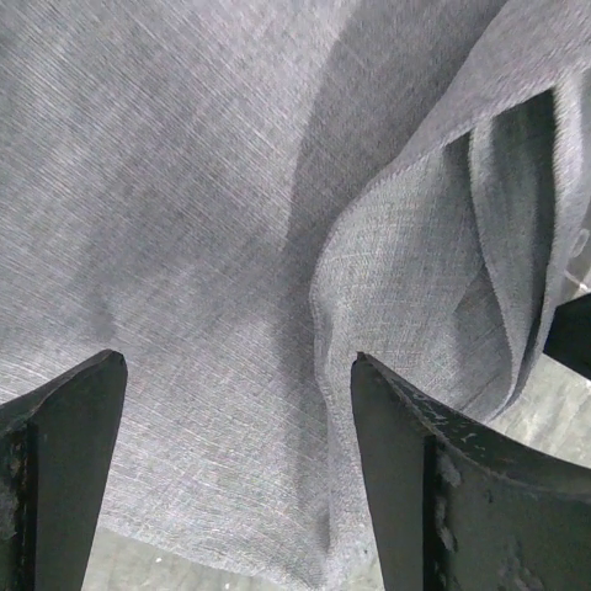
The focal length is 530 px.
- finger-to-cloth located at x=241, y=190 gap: 4.8cm.
